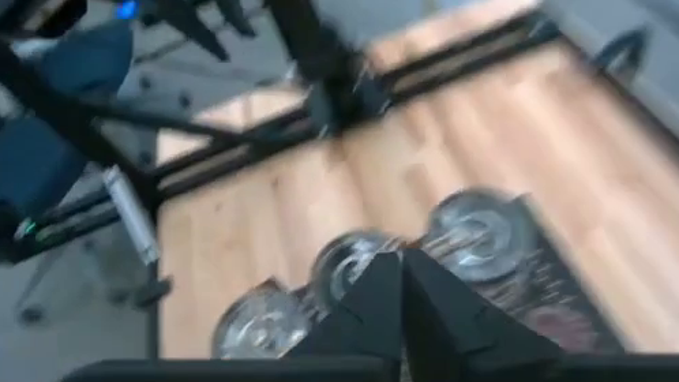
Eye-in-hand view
> Guess how far the spot at (430, 378) is from the lens.
1. 5 inches
2. 3 inches
2
> What's the depth of the spot at (21, 360) in this frame?
1. 103 inches
2. 158 inches
3. 67 inches
3
> What is the Euclidean distance between the spot at (393, 11) and the spot at (21, 360)?
1. 189 inches
2. 24 inches
3. 47 inches
4. 95 inches
4
> What distance is there between the spot at (518, 45) and the spot at (502, 274)?
1. 9 inches
2. 22 inches
3. 14 inches
2
> Find the depth of the spot at (393, 11).
1. 62 inches
2. 161 inches
3. 260 inches
4. 100 inches
4
> Which has the lower depth value, the spot at (75, 255) or the spot at (502, 274)?
1. the spot at (502, 274)
2. the spot at (75, 255)
1
> Is the spot at (38, 12) set back farther from the camera than the spot at (518, 45)?
1. No
2. Yes
1
> Report the point-to-point distance between the spot at (75, 255) and the spot at (430, 378).
1. 186 inches
2. 86 inches
3. 127 inches
4. 58 inches
2
